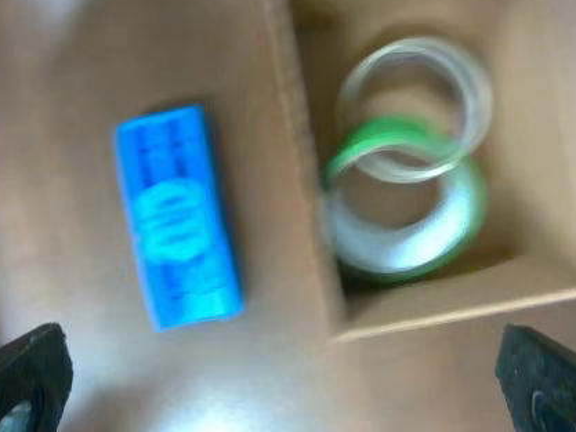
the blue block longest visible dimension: 0.142 m
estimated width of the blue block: 0.062 m
